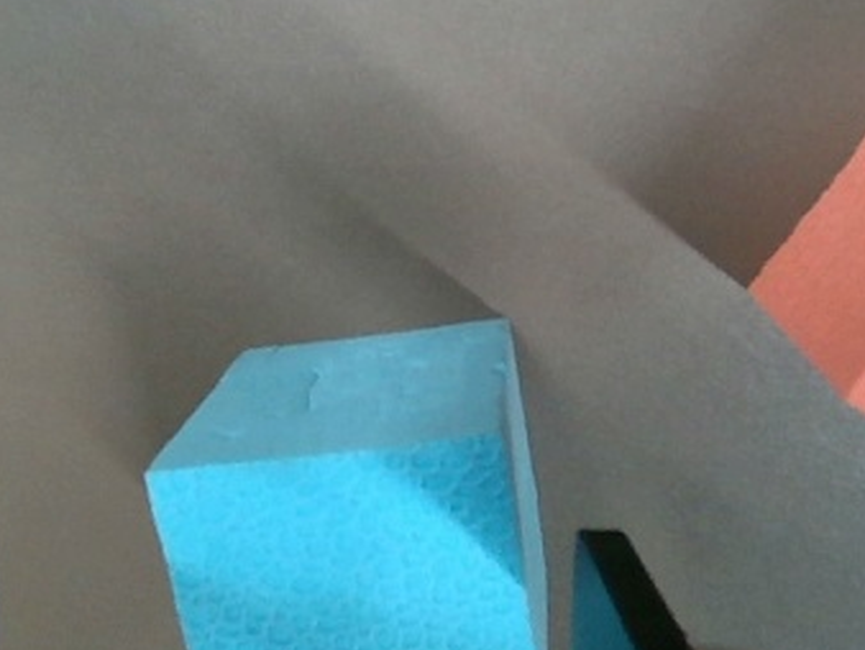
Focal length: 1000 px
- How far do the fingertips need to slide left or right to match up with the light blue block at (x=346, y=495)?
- right: 0.010 m
